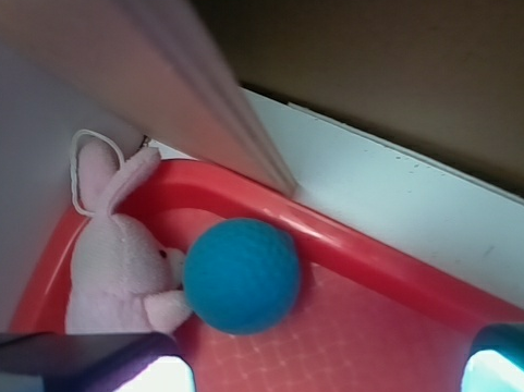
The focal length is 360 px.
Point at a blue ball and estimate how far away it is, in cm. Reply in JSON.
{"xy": [242, 266], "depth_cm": 12.4}
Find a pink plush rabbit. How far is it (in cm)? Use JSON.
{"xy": [126, 277], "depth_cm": 12.6}
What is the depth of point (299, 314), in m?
0.15
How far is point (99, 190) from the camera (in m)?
0.14
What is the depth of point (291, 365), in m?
0.15
